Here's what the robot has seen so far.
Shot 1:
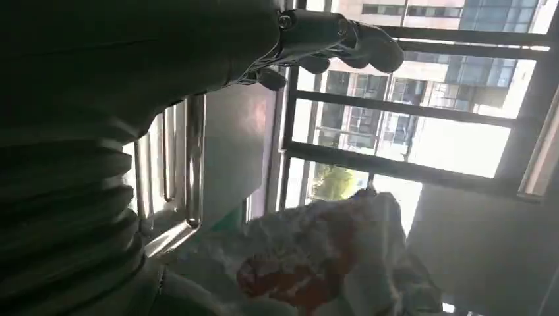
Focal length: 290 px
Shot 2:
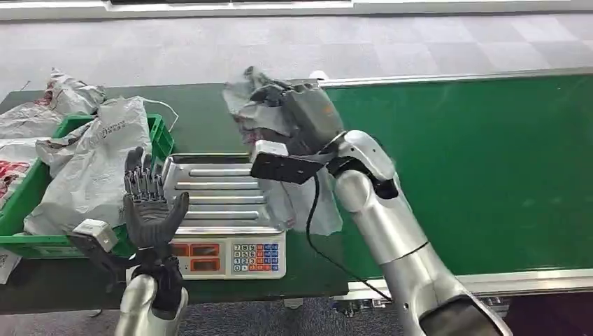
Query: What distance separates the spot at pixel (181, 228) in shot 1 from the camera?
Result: Seen from the camera, the spot at pixel (181, 228) in shot 1 lies at a depth of 44.9 centimetres.
